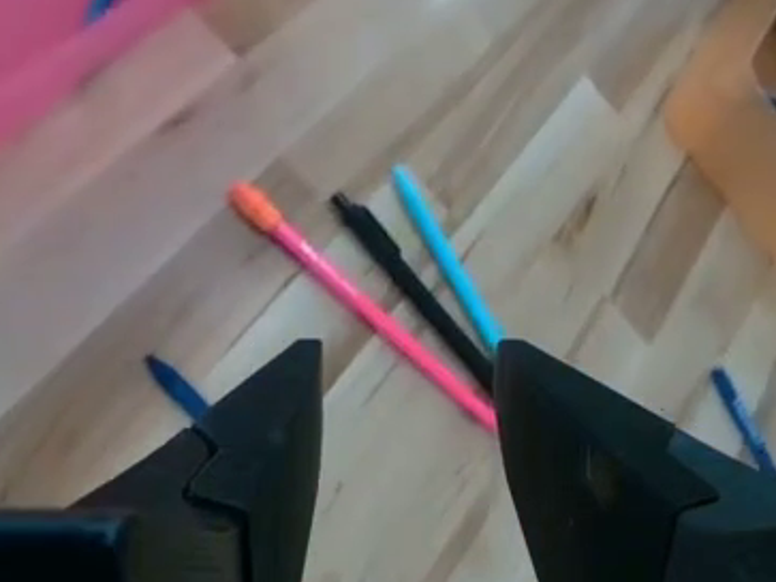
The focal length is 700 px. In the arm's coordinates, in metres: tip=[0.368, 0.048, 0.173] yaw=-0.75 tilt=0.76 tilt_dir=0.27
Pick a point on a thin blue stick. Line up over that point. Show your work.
Thin blue stick: at (411, 197)
Going straight down, the gripper lands at: (172, 422)
Gap right in the picture ~ 0.106 m
Gap up in the picture ~ 0.109 m
Picture right, in the arm's axes = (cos(yaw), sin(yaw)) = (cos(-0.75), sin(-0.75)) = (0.732, -0.682)
Picture up, in the arm's axes = (-sin(yaw), cos(yaw)) = (0.682, 0.732)
Move = gap right * picture right + gap up * picture up = 0.106 * (0.732, -0.682) + 0.109 * (0.682, 0.732) = (0.152, 0.007) m
Target = tip + move = (0.368, 0.048) + (0.152, 0.007) = (0.520, 0.055) m
Distance to move = sqrt(0.152**2 + 0.007**2) = 0.152 m
Lined up to begin with (within 0.02 m)? 0.152 >= 0.02, so no
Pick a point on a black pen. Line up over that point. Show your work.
Black pen: at (375, 238)
Going straight down, the gripper lands at: (172, 422)
Gap right in the picture ~ 0.086 m
Gap up in the picture ~ 0.085 m
Picture right, in the arm's axes = (cos(yaw), sin(yaw)) = (cos(-0.75), sin(-0.75)) = (0.732, -0.682)
Picture up, in the arm's axes = (-sin(yaw), cos(yaw)) = (0.682, 0.732)
Move = gap right * picture right + gap up * picture up = 0.086 * (0.732, -0.682) + 0.085 * (0.682, 0.732) = (0.121, 0.004) m
Target = tip + move = (0.368, 0.048) + (0.121, 0.004) = (0.489, 0.052) m
Distance to move = sqrt(0.121**2 + 0.004**2) = 0.121 m
Lined up to begin with (within 0.02 m)? 0.121 >= 0.02, so no
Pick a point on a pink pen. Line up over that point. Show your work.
Pink pen: at (251, 202)
Going straight down, the gripper lands at: (172, 422)
Gap right in the picture ~ 0.025 m
Gap up in the picture ~ 0.093 m
Picture right, in the arm's axes = (cos(yaw), sin(yaw)) = (cos(-0.75), sin(-0.75)) = (0.732, -0.682)
Picture up, in the arm's axes = (-sin(yaw), cos(yaw)) = (0.682, 0.732)
Move = gap right * picture right + gap up * picture up = 0.025 * (0.732, -0.682) + 0.093 * (0.682, 0.732) = (0.082, 0.051) m
Target = tip + move = (0.368, 0.048) + (0.082, 0.051) = (0.450, 0.099) m
Distance to move = sqrt(0.082**2 + 0.051**2) = 0.097 m
Lined up to begin with (within 0.02 m)? 0.097 >= 0.02, so no
